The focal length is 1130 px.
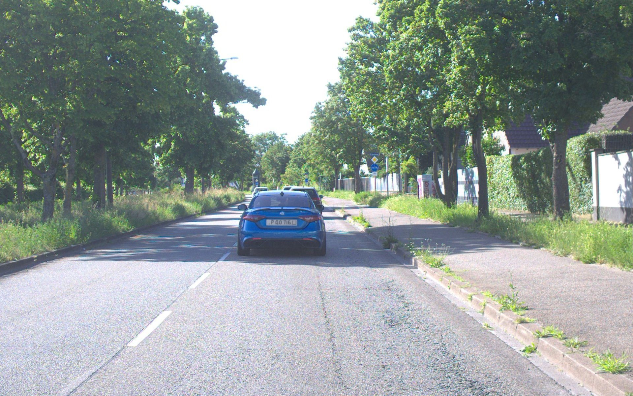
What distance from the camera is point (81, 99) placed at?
103ft

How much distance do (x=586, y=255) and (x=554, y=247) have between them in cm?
269

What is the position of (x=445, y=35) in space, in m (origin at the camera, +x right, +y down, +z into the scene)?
(3.12, -3.76, 26.99)

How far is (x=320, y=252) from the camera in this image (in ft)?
75.2

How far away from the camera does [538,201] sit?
4202 cm

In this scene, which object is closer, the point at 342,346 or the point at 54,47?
the point at 342,346

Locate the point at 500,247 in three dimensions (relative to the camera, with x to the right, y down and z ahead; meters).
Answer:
(4.03, 1.14, 24.40)

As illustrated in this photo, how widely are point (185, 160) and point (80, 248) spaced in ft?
165

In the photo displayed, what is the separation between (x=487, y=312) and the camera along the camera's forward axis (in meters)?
13.6

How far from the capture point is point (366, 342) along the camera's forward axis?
11.5 metres

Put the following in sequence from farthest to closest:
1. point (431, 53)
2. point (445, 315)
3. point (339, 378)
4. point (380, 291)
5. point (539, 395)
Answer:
point (431, 53), point (380, 291), point (445, 315), point (339, 378), point (539, 395)

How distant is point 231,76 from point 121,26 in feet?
152

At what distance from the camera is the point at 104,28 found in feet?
96.7

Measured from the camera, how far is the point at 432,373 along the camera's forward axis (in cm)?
955

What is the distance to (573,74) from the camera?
1031 inches

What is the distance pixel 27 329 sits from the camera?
41.0 ft

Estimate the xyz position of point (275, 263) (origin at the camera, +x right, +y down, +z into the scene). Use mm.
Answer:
(-791, 1409, 23110)

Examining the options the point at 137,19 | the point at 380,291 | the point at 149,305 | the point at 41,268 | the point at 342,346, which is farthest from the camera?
the point at 137,19

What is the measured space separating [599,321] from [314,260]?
1302 centimetres

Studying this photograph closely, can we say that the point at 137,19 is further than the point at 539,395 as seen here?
Yes

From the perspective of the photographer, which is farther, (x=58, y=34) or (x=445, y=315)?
(x=58, y=34)

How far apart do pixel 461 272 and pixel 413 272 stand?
219 centimetres

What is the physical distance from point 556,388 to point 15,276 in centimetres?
1351
